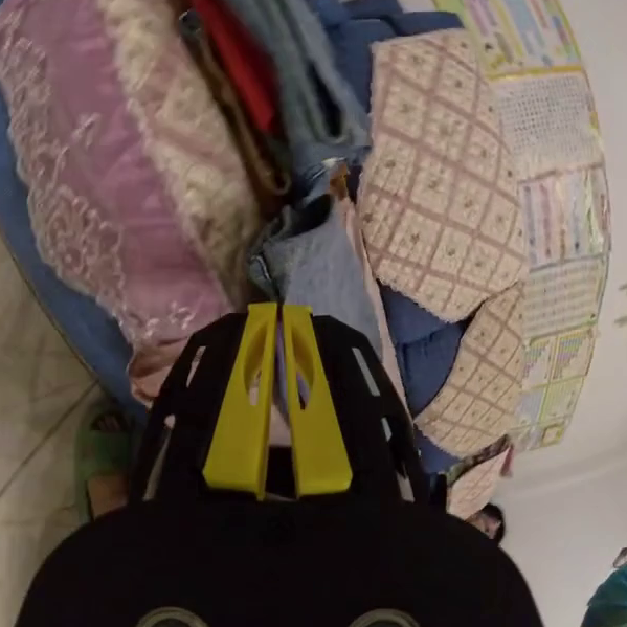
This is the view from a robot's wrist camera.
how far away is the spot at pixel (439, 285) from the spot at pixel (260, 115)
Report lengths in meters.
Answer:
About 1.30 meters
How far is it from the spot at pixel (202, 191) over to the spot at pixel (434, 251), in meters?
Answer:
About 1.21 meters
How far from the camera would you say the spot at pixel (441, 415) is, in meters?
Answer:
About 1.88 meters
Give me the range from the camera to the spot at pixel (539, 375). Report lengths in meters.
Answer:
About 2.52 meters
